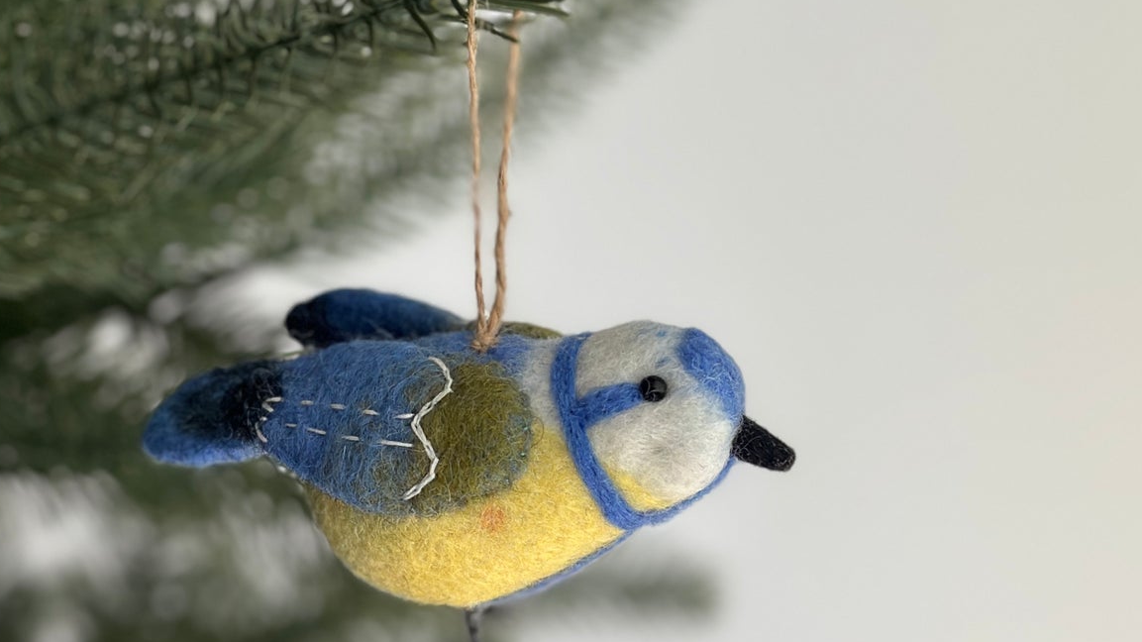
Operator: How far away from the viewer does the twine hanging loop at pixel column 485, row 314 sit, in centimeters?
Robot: 35.4 cm.
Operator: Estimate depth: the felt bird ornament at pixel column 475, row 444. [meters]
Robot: 0.330 m.
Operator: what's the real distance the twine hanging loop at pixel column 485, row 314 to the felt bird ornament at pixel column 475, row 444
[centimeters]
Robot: 3.2 cm.
